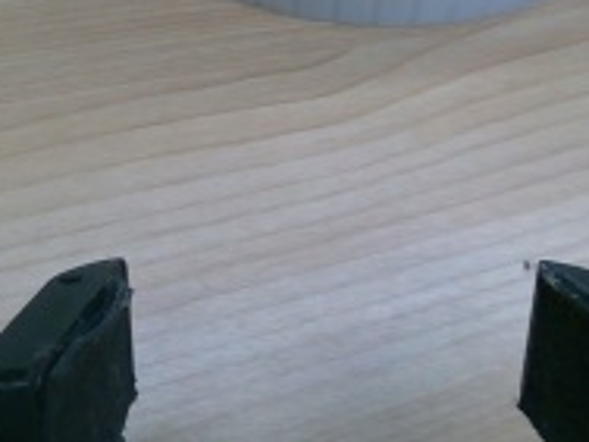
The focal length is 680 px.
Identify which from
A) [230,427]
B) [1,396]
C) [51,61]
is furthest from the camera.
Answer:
[51,61]

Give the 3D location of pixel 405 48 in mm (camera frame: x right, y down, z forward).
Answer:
(28, -43, 176)

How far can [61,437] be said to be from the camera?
0.225ft

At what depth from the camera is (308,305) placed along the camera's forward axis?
13.2cm

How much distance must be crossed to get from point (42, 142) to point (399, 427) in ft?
0.315

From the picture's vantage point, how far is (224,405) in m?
0.119

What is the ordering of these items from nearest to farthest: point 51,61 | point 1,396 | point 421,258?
point 1,396 < point 421,258 < point 51,61

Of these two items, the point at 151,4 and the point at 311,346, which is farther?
the point at 151,4

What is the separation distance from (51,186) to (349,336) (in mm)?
70

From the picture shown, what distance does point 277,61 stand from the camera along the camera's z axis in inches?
6.66

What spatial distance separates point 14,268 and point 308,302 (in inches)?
2.28

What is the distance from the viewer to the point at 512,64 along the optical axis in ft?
0.578

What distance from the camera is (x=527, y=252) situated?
144 mm

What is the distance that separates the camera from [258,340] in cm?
12.7

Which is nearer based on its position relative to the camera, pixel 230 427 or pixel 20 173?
pixel 230 427

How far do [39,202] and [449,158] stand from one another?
0.296 ft

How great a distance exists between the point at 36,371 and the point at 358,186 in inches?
3.74

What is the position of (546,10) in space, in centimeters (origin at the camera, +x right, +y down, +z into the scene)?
(6.7, -5.6, 18.9)

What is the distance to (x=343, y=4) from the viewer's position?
0.175 m

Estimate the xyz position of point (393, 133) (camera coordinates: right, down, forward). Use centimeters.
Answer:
(2.2, -2.0, 15.9)

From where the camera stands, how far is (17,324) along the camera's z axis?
75 millimetres

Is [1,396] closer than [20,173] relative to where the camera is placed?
Yes
